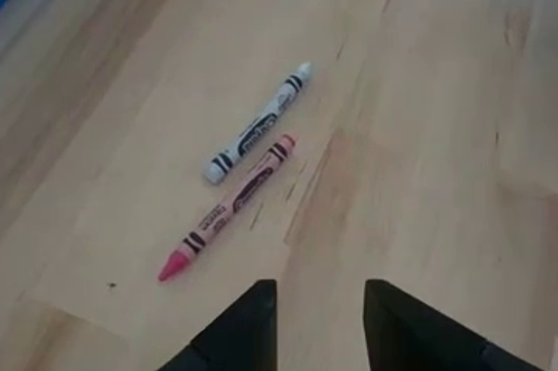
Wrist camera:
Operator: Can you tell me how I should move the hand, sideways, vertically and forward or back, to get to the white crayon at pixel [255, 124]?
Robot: 23 mm left, 14 mm up and 147 mm forward, gripper frame.
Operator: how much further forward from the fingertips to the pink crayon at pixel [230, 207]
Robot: Still 120 mm.
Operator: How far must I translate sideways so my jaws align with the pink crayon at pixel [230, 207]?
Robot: Should be 34 mm left.
